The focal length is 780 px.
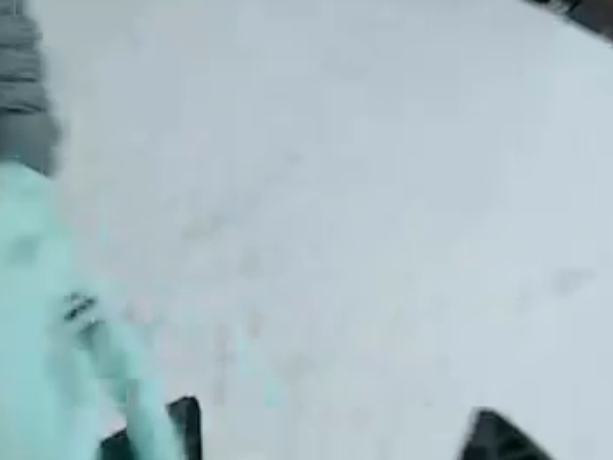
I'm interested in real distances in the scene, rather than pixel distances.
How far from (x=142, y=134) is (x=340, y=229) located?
107 millimetres

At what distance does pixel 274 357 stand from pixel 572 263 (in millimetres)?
183

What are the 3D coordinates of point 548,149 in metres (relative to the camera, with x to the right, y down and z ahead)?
(0.139, -0.046, 0.467)

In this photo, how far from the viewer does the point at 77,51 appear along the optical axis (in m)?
0.385

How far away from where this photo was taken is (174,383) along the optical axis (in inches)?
12.76

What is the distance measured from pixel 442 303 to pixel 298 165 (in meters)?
0.101

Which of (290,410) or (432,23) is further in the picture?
(432,23)

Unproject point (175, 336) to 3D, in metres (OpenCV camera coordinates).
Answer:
(-0.056, 0.046, 0.332)

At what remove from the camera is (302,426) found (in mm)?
345

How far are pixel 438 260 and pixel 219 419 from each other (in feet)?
0.476

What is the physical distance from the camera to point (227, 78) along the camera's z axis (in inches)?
16.14

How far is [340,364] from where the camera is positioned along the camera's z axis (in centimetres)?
36.4

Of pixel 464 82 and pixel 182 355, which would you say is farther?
pixel 464 82

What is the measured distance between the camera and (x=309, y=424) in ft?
1.138

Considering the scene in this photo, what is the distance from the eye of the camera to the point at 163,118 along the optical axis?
15.11 inches

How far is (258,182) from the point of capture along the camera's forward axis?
38.4 centimetres

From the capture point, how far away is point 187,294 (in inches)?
13.43

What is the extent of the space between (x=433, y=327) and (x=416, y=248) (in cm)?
4.2

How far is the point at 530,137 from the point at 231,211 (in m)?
0.196

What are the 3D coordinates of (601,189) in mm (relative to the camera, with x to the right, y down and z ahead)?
(170, -23, 468)
